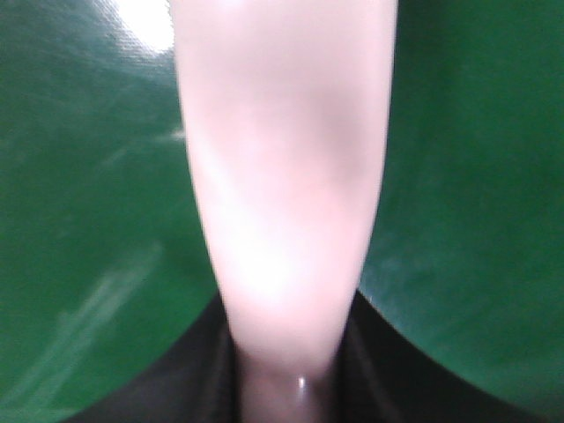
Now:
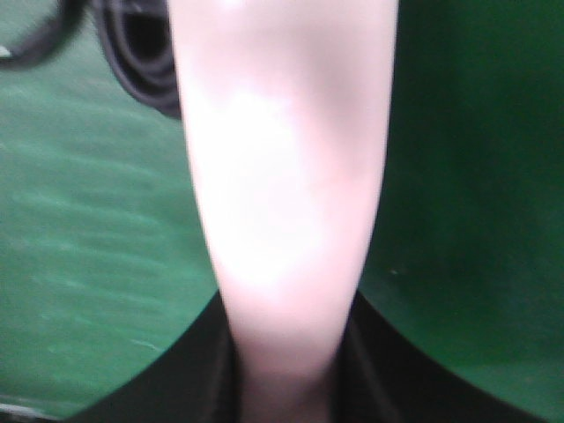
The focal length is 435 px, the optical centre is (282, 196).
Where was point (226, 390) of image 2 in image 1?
on the gripper
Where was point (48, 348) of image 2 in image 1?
out of view
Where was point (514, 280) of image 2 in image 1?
[134, 318]
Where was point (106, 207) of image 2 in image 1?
out of view
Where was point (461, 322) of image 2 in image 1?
[99, 360]
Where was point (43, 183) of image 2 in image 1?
out of view
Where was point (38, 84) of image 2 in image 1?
out of view
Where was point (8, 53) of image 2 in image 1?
out of view
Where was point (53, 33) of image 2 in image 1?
out of view
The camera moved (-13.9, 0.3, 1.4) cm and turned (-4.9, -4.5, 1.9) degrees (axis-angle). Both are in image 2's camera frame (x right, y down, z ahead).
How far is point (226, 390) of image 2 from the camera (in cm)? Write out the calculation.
Match in image 1: it moves with the camera, so can't triangulate
Depth ≈ 8.3 cm
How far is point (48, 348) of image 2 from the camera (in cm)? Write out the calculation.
Match in image 1: out of view, so can't triangulate
Depth ≈ 20.7 cm
